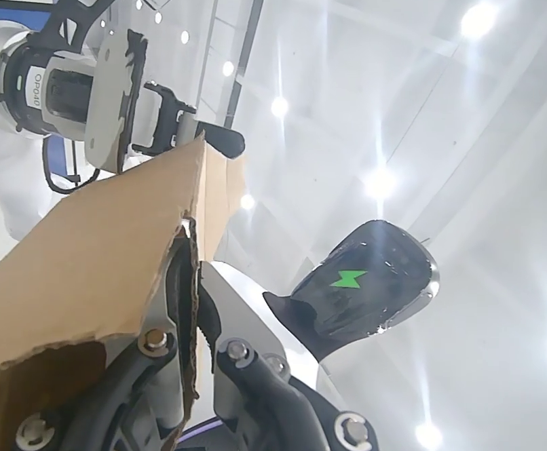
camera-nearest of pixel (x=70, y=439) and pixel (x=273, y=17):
pixel (x=70, y=439)
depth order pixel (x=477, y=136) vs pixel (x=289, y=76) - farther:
pixel (x=289, y=76)
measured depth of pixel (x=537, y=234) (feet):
11.3
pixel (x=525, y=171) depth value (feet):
11.8
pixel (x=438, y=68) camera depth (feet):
13.2
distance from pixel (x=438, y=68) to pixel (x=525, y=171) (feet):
4.6
